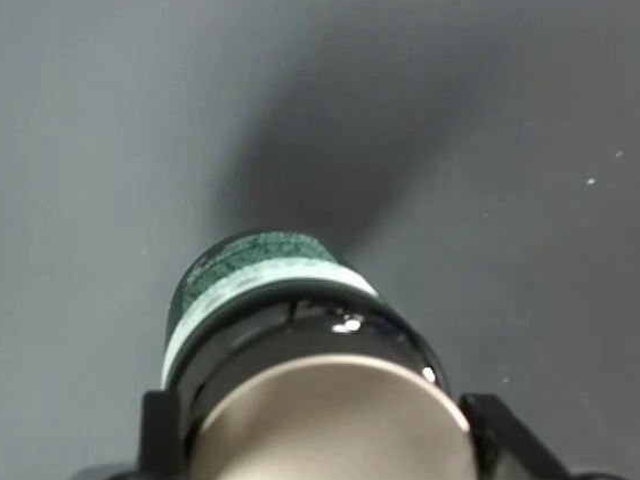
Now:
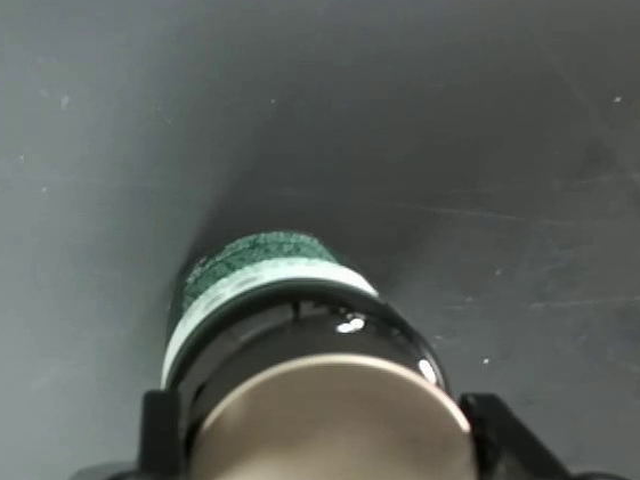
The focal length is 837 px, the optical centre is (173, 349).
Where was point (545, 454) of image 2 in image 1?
on the gripper
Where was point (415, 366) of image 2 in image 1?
moved
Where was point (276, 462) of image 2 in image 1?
moved
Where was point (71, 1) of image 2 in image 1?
out of view
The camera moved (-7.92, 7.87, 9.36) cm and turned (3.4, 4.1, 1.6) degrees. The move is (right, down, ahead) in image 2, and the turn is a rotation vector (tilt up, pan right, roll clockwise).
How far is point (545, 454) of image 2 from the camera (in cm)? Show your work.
In image 1: it moves with the camera, so can't triangulate
Estimated depth ≈ 13.8 cm
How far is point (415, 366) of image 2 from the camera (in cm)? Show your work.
In image 1: it moved, so can't triangulate
Estimated depth ≈ 15.6 cm
